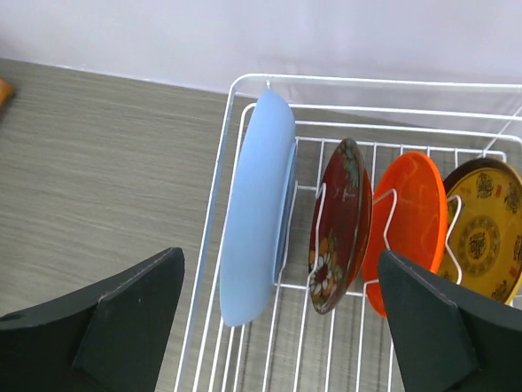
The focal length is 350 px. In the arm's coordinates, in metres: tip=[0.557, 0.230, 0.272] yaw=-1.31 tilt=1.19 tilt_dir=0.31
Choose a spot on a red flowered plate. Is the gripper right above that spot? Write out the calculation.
Red flowered plate: pixel (343, 175)
Going straight down, the gripper lands at: (307, 297)
Error right in the image ≈ 0.038 m
Error up in the image ≈ 0.092 m
Image right, in the arm's axes = (cos(yaw), sin(yaw)) = (cos(-1.31), sin(-1.31)) = (0.258, -0.966)
Image up, in the arm's axes = (-sin(yaw), cos(yaw)) = (0.966, 0.258)
Move = error right × image right + error up × image up = 0.038 × (0.258, -0.966) + 0.092 × (0.966, 0.258) = (0.099, -0.013) m
New position = tip + move = (0.557, 0.230) + (0.099, -0.013) = (0.656, 0.217) m
Distance to move = √(0.099² + (-0.013)²) = 0.100 m
Lined up (within 0.02 m)? 0.100 ≥ 0.02, so no
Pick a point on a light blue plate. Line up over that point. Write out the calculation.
Light blue plate: pixel (253, 253)
Going straight down, the gripper lands at: (307, 297)
Error right in the image ≈ -0.025 m
Error up in the image ≈ 0.014 m
Image right, in the arm's axes = (cos(yaw), sin(yaw)) = (cos(-1.31), sin(-1.31)) = (0.258, -0.966)
Image up, in the arm's axes = (-sin(yaw), cos(yaw)) = (0.966, 0.258)
Move = error right × image right + error up × image up = -0.025 × (0.258, -0.966) + 0.014 × (0.966, 0.258) = (0.007, 0.028) m
New position = tip + move = (0.557, 0.230) + (0.007, 0.028) = (0.564, 0.258) m
Distance to move = √(0.007² + 0.028²) = 0.029 m
Already lined up (within 0.02 m)? 0.029 ≥ 0.02, so no
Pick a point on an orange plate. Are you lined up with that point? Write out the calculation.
Orange plate: pixel (418, 225)
Going straight down, the gripper lands at: (307, 297)
Error right in the image ≈ 0.097 m
Error up in the image ≈ 0.050 m
Image right, in the arm's axes = (cos(yaw), sin(yaw)) = (cos(-1.31), sin(-1.31)) = (0.258, -0.966)
Image up, in the arm's axes = (-sin(yaw), cos(yaw)) = (0.966, 0.258)
Move = error right × image right + error up × image up = 0.097 × (0.258, -0.966) + 0.050 × (0.966, 0.258) = (0.073, -0.081) m
New position = tip + move = (0.557, 0.230) + (0.073, -0.081) = (0.630, 0.149) m
Distance to move = √(0.073² + (-0.081)²) = 0.109 m
Lined up (within 0.02 m)? 0.109 ≥ 0.02, so no
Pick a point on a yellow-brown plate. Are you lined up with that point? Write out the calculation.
Yellow-brown plate: pixel (491, 241)
Going straight down, the gripper lands at: (307, 297)
Error right in the image ≈ 0.158 m
Error up in the image ≈ 0.038 m
Image right, in the arm's axes = (cos(yaw), sin(yaw)) = (cos(-1.31), sin(-1.31)) = (0.258, -0.966)
Image up, in the arm's axes = (-sin(yaw), cos(yaw)) = (0.966, 0.258)
Move = error right × image right + error up × image up = 0.158 × (0.258, -0.966) + 0.038 × (0.966, 0.258) = (0.077, -0.143) m
New position = tip + move = (0.557, 0.230) + (0.077, -0.143) = (0.634, 0.087) m
Distance to move = √(0.077² + (-0.143)²) = 0.162 m
Lined up (within 0.02 m)? 0.162 ≥ 0.02, so no
